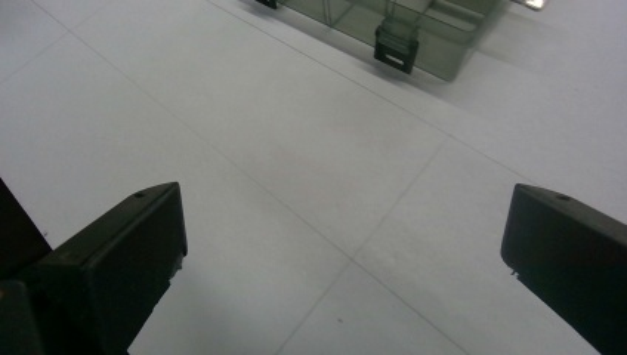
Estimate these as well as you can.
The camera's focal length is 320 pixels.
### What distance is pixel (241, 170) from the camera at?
7.8 inches

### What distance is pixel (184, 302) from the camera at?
6.7 inches

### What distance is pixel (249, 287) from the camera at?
6.6 inches

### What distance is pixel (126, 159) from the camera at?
8.3 inches

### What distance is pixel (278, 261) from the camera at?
6.8 inches

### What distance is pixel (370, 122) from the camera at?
7.8 inches

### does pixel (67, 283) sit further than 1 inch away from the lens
yes

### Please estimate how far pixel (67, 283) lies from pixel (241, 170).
5.7 inches

